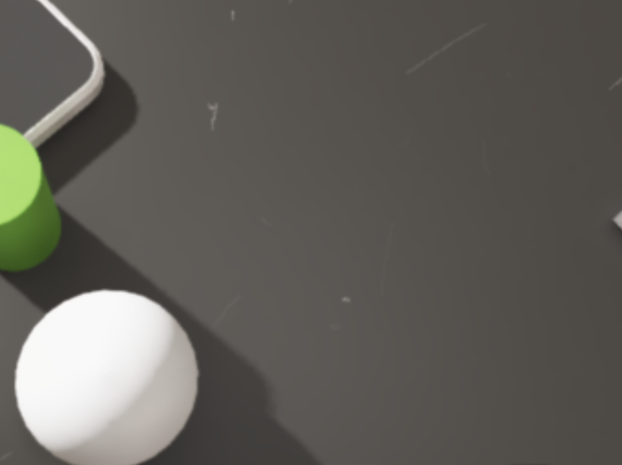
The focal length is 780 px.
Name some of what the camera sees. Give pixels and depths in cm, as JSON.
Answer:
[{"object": "ball", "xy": [107, 381], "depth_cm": 15.5}]

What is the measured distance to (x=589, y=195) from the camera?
23.5 centimetres

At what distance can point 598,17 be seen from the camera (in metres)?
0.254

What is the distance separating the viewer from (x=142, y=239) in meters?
0.205

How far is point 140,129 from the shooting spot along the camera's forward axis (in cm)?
21.4

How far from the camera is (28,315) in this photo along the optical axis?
19.4cm

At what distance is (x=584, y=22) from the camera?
25.2 cm
